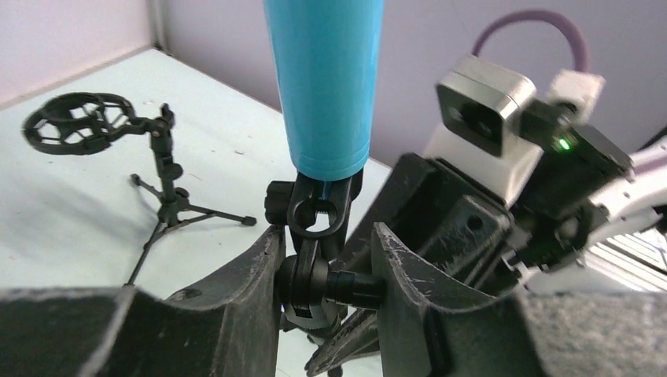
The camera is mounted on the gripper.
Of pixel [434, 239] and the round shock mount seen at [74, 126], the camera is farther from the round shock mount seen at [74, 126].
Pixel [563, 151] sits deeper in the scene than pixel [256, 317], by 12.9 cm.
Weighing pixel [593, 190] against pixel [353, 115] for camera distance, the nearer is pixel [353, 115].
Depth comparison of pixel [200, 22] and pixel [79, 25]: the farther is pixel [200, 22].
Taking depth into account, the round shock mount seen at [74, 126] and pixel [79, 25] are 43.9 cm apart.
